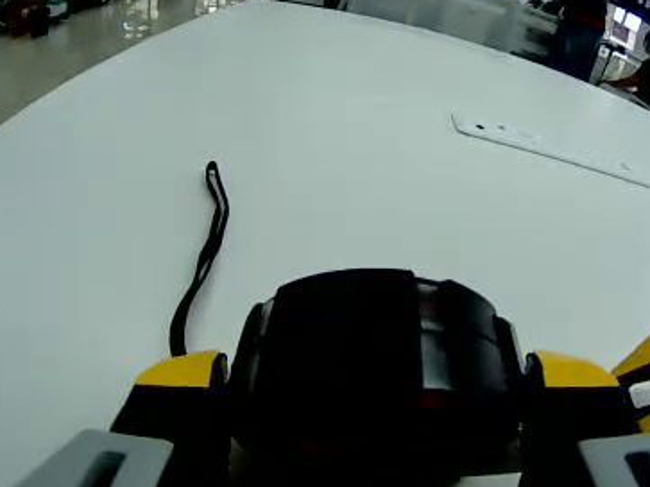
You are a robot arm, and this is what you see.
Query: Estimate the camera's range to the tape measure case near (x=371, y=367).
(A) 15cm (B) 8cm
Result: B
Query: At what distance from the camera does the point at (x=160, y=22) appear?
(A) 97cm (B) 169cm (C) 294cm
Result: C
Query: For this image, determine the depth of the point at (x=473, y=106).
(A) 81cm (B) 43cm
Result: B
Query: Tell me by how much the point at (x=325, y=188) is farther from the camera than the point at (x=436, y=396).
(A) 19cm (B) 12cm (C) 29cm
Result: A
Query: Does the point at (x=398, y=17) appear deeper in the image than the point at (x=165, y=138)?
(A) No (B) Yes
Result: B
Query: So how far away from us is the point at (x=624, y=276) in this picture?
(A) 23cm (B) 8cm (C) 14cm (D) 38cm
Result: A
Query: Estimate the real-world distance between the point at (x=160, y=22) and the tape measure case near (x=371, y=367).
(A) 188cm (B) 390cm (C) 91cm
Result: B
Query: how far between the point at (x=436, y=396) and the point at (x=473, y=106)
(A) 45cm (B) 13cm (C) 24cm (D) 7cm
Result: A
